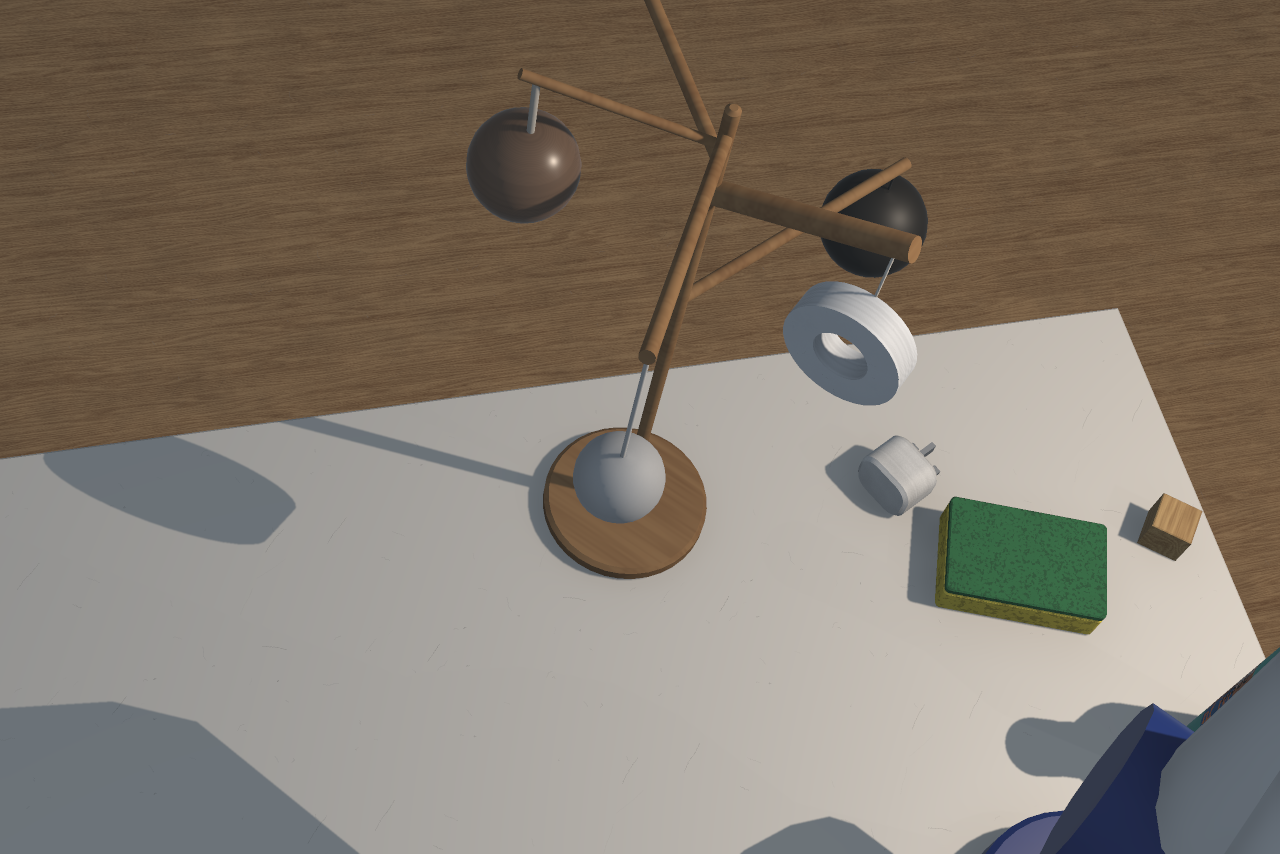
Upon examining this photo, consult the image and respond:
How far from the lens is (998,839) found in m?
1.08

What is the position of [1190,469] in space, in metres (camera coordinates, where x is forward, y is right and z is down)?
(2.336, 0.734, 0.057)

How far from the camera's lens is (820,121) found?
8.354 feet

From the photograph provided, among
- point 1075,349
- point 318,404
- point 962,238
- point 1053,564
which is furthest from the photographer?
point 962,238

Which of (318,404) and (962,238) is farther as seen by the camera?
(962,238)

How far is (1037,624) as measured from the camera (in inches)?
46.73

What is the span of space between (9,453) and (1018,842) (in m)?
1.46

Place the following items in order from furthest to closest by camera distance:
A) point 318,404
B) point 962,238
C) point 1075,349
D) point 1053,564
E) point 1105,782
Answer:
point 962,238, point 318,404, point 1075,349, point 1053,564, point 1105,782

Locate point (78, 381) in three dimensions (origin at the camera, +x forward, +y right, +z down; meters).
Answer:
(2.181, -0.699, -0.057)

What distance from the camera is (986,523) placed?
1.19 m

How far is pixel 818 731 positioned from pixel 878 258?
309 millimetres

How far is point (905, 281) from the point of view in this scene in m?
2.42

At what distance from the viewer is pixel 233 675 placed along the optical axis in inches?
43.24

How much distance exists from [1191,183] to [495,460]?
170.2cm

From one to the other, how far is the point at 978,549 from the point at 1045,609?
5.9 centimetres

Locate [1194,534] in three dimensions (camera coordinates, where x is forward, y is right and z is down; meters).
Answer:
(1.209, 0.383, 0.074)

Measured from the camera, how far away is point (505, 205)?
84.7cm

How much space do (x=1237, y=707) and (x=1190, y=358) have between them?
169.0cm

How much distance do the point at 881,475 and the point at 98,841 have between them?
1.814ft

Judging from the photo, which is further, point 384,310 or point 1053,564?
point 384,310

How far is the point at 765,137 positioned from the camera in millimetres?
2518

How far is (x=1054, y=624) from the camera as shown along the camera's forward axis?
46.59 inches
